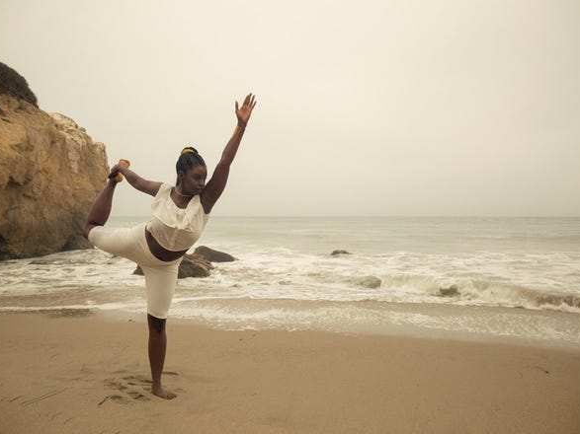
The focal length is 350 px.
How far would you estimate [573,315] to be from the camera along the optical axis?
6.84 meters

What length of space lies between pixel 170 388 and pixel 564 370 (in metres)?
4.28

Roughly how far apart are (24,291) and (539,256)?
20.0 m

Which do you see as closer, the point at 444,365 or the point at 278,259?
the point at 444,365

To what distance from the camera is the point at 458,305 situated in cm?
741

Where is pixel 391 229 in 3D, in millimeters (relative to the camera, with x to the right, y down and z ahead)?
(13646, 1674, 46510)

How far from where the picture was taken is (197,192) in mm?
2647

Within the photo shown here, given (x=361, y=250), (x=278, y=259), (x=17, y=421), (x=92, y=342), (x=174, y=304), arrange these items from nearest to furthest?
(x=17, y=421)
(x=92, y=342)
(x=174, y=304)
(x=278, y=259)
(x=361, y=250)

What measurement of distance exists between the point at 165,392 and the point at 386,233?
37208mm

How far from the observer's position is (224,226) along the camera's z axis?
63.3 metres

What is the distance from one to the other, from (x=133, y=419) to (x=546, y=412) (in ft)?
11.0

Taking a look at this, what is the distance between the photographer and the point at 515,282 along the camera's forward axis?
395 inches

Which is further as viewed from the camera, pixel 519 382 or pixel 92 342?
pixel 92 342

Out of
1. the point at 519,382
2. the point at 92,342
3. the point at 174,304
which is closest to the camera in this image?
the point at 519,382

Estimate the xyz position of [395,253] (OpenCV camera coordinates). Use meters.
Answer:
(5.74, 1.97, 18.82)

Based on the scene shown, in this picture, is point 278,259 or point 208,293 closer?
point 208,293

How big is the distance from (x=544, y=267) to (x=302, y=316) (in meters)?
11.4

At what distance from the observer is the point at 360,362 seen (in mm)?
3984

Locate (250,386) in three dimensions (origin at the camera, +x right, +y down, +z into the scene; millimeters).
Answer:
(-379, 1619, 3296)

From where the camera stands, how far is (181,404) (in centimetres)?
287

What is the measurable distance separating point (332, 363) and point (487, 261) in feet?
44.8

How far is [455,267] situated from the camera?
13274 millimetres

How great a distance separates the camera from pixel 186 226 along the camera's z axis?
2506 millimetres
